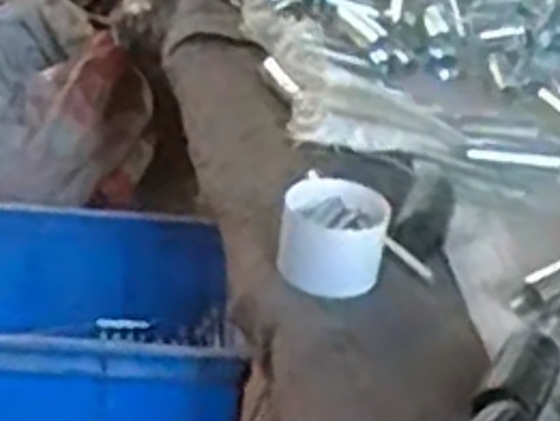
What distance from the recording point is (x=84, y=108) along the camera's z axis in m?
1.82

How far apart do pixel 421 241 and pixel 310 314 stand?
0.355 feet

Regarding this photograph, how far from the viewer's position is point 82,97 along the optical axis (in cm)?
180.9

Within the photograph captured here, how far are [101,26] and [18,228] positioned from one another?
3.196 feet

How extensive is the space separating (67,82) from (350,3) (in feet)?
2.58

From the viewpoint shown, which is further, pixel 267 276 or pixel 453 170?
pixel 453 170

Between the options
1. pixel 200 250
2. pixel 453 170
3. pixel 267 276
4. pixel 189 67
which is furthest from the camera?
pixel 200 250

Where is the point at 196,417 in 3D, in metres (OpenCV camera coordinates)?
(-0.061, 0.150, 0.908)

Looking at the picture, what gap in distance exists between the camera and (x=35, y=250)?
1.12 metres

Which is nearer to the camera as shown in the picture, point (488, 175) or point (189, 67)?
point (488, 175)

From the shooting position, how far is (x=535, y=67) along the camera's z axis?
3.572 ft

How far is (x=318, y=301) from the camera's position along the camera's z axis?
750 mm

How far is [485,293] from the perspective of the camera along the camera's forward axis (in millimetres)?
783

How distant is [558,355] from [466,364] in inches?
2.06

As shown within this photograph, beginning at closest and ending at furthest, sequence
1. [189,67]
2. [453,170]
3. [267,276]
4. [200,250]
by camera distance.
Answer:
1. [267,276]
2. [453,170]
3. [189,67]
4. [200,250]

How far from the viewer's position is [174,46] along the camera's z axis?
109.5cm

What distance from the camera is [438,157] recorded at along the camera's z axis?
91.9 centimetres

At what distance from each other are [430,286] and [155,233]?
0.44 metres

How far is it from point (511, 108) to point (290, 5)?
24.1cm

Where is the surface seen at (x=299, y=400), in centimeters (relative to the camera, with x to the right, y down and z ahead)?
(1.1, 10.5, 69.5)

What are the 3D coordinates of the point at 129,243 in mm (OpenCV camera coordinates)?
(-141, 31, 1147)

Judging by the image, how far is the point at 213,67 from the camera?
105.1 centimetres
